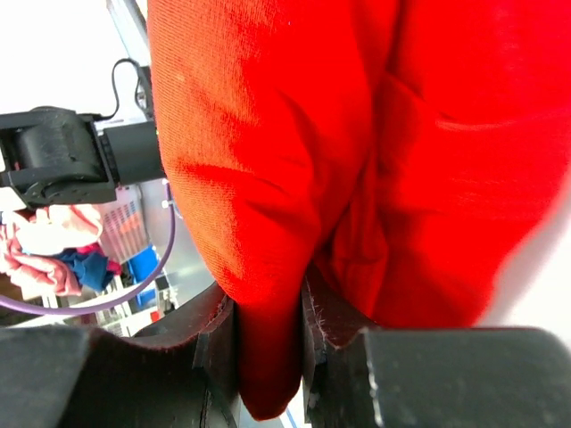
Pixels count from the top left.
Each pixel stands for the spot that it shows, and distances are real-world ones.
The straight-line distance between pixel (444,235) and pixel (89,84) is sixty-nine centimetres.
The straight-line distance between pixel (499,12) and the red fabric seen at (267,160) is six centimetres.
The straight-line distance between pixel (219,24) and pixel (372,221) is eight centimetres.
